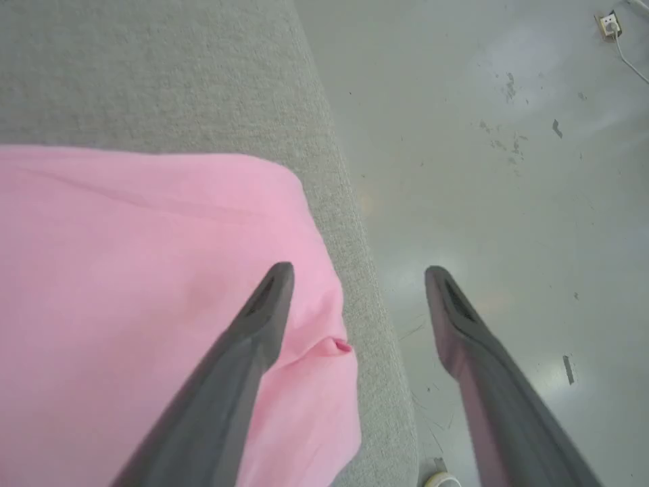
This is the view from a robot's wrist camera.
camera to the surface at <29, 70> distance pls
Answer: around 14.4 centimeters
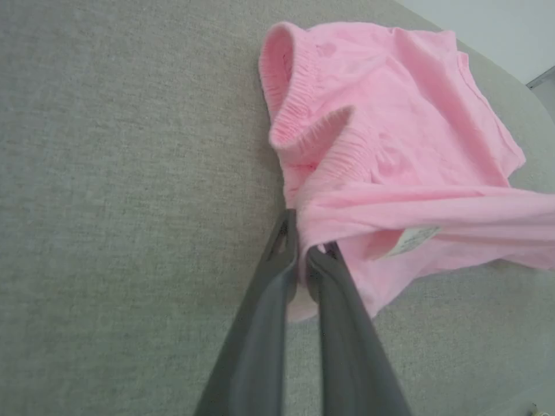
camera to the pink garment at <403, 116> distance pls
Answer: around 22.1 centimeters
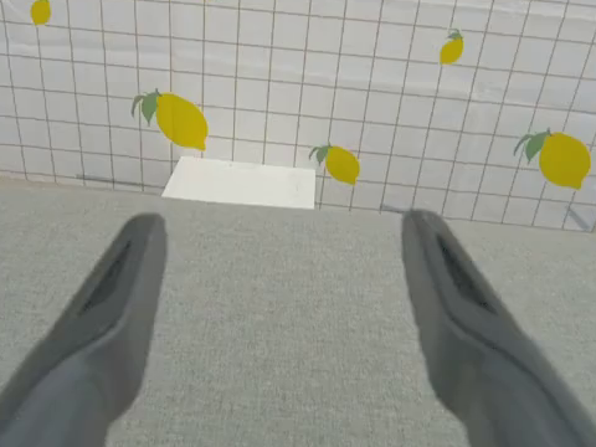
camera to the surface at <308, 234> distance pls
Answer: around 42.1 centimeters
